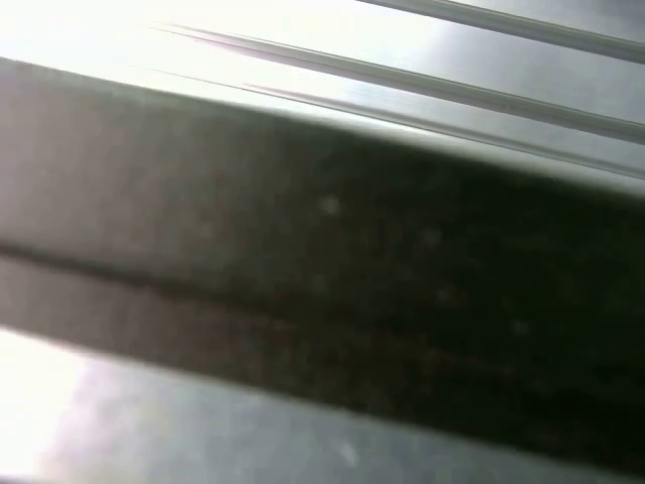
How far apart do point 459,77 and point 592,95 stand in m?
0.062

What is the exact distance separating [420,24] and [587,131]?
3.63 inches

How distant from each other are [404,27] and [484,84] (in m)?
0.046

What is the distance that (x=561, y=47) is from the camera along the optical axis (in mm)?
185

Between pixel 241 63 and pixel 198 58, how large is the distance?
0.021 metres

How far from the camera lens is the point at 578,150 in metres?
0.183

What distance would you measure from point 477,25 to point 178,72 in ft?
0.469

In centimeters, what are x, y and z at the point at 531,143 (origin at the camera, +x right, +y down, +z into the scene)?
(9.8, -4.9, 18.4)

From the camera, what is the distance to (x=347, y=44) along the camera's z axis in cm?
18.7

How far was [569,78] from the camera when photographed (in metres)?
0.185

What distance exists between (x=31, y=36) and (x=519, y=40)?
0.233m

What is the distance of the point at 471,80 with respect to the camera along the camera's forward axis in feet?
0.611

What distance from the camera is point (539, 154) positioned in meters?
0.184

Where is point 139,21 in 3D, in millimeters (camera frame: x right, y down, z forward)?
(-87, -108, 189)

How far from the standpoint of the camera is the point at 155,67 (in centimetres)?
18.9

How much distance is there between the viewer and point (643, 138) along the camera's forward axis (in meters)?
0.182

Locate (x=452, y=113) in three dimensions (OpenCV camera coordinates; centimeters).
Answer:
(6.1, -6.3, 18.6)

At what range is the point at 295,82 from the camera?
0.188 metres
